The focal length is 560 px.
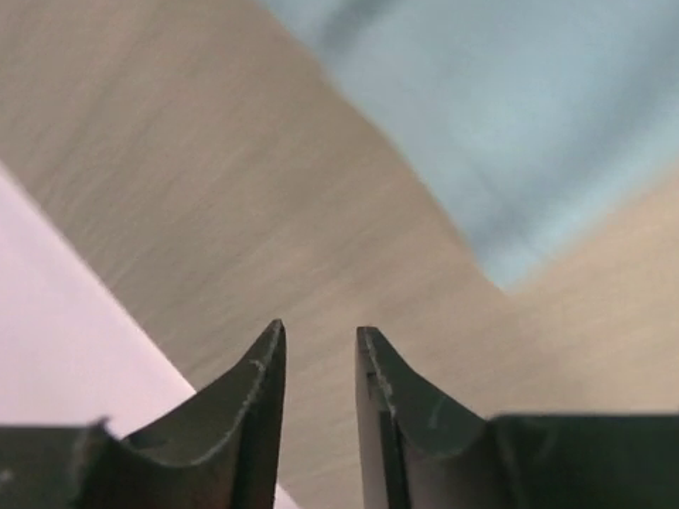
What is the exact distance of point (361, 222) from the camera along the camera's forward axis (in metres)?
0.28

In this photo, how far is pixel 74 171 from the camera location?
13.73 inches

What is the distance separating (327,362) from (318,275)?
6.0 cm

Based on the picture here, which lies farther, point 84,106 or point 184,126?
point 84,106

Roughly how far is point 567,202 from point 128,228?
0.847 ft

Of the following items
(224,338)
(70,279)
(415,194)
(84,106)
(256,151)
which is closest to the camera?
(415,194)

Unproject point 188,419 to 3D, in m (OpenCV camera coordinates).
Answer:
(-0.022, 0.024, 0.081)

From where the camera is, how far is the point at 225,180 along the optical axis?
304mm

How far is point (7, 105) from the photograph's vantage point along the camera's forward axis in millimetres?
347

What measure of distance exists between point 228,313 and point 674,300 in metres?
0.24

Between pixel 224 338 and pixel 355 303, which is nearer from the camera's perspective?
pixel 355 303

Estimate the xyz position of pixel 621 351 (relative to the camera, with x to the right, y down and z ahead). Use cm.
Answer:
(13.1, 4.5, 25.5)

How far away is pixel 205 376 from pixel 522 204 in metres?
0.25

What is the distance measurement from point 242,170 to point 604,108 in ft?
0.57

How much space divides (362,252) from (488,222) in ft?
0.22

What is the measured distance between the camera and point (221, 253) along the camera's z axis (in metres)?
0.33

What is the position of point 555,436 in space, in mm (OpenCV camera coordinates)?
(13, 11, 33)

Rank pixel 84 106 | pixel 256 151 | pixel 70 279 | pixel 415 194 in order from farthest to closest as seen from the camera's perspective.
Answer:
pixel 70 279, pixel 84 106, pixel 256 151, pixel 415 194

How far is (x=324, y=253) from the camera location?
299 mm

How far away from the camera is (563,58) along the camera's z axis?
214mm

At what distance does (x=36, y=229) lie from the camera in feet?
1.34

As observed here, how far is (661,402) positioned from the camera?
25.8 centimetres

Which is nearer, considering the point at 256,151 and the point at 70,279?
the point at 256,151
